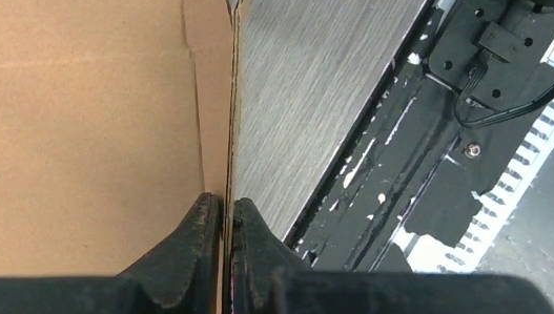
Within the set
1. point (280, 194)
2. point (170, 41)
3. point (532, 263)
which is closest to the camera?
point (170, 41)

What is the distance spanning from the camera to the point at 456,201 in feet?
1.139

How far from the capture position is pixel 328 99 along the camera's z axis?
1.078ft

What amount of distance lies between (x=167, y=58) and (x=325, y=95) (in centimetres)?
19.6

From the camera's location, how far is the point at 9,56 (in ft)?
0.503

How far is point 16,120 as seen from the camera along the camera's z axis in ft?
0.507

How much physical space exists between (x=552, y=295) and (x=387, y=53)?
22.7cm

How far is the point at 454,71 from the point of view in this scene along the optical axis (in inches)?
12.87

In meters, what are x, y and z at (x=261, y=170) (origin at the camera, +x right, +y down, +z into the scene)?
(-0.012, 0.010, 0.332)

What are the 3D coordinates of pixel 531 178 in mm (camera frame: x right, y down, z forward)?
(185, 15, 352)

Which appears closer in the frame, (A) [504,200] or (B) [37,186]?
(B) [37,186]

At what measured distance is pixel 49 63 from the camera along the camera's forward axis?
14.9 cm

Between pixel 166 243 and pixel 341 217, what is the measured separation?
25.6cm

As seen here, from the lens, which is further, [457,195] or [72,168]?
[457,195]

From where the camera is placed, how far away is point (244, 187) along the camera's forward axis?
333 mm

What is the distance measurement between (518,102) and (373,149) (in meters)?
0.104

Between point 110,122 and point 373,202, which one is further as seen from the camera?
point 373,202

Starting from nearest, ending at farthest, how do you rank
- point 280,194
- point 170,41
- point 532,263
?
point 170,41 < point 280,194 < point 532,263

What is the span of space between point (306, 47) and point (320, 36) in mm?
12

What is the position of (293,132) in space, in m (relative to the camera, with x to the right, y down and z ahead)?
(0.011, -0.017, 0.330)

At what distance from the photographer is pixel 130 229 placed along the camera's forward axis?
15.4 cm

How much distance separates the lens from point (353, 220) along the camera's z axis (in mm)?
344

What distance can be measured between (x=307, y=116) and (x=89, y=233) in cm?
20.3
